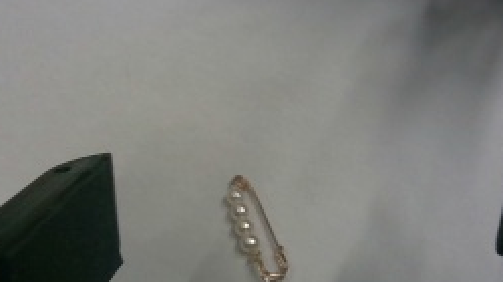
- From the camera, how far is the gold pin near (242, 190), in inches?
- Around 5.8 in.
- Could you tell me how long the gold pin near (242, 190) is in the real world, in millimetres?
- Around 36 mm.
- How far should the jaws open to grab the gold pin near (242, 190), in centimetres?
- Around 1.0 cm.
